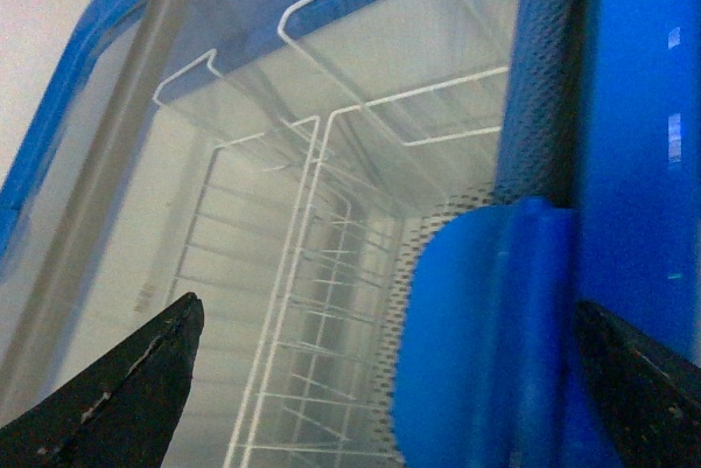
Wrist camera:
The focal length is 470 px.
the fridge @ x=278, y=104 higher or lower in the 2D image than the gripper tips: Higher.
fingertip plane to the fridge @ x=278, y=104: 378 millimetres.
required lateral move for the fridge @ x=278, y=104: Left.
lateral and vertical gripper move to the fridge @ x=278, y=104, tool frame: 76 millimetres left; 66 millimetres down.
